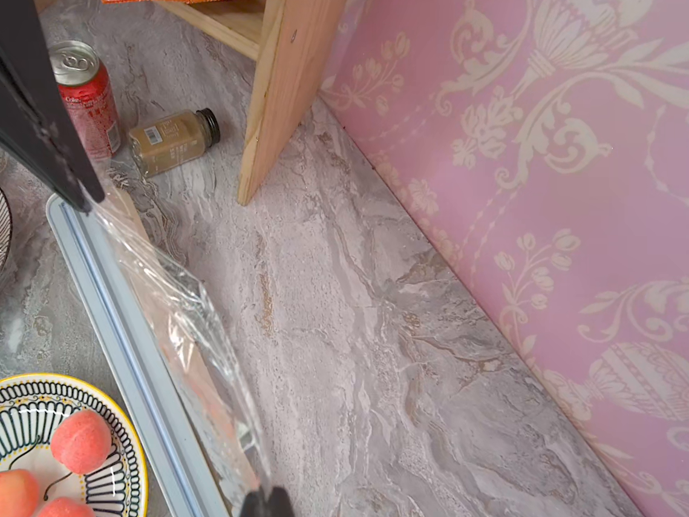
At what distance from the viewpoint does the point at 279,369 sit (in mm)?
439

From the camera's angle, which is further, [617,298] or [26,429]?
[617,298]

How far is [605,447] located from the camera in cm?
52.9

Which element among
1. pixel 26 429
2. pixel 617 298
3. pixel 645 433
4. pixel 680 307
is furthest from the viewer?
pixel 645 433

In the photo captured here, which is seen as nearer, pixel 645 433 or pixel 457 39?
pixel 457 39

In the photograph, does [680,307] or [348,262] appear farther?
[348,262]

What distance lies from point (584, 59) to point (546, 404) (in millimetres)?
350

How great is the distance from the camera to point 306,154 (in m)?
0.57

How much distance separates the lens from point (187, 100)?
21.19 inches

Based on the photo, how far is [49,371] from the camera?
35.3cm

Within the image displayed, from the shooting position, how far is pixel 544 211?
460 millimetres

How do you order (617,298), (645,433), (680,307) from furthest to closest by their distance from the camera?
(645,433), (617,298), (680,307)

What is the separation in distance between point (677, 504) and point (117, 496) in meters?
0.57

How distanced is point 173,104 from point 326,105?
22.6 cm

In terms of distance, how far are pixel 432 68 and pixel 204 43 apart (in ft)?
1.09

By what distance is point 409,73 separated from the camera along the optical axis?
1.661 ft

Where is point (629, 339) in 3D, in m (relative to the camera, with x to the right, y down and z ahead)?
(0.264, 0.075, 0.454)

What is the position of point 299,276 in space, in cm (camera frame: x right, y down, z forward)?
(-5.9, 2.1, 49.1)

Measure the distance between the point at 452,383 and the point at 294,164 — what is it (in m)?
0.32

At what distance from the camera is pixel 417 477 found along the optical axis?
0.45m

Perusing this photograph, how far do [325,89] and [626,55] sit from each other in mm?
361

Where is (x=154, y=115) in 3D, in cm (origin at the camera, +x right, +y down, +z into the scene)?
(-25.5, -17.8, 51.2)

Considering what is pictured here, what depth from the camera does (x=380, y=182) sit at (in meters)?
0.59
